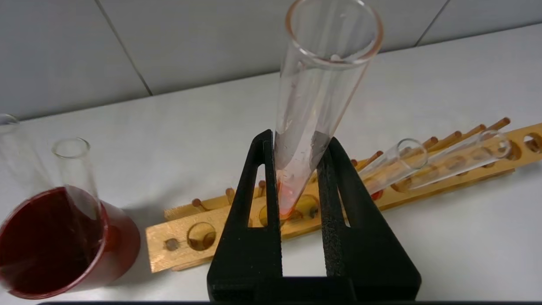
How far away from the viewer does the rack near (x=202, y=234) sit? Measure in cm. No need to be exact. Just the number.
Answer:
23
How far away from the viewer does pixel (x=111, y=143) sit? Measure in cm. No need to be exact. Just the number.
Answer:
34
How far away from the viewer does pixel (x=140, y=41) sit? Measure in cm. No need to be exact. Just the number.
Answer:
30
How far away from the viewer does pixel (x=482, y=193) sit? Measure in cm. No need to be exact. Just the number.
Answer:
35
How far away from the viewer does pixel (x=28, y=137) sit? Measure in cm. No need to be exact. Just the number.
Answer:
34
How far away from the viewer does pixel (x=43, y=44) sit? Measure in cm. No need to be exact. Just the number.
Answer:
27
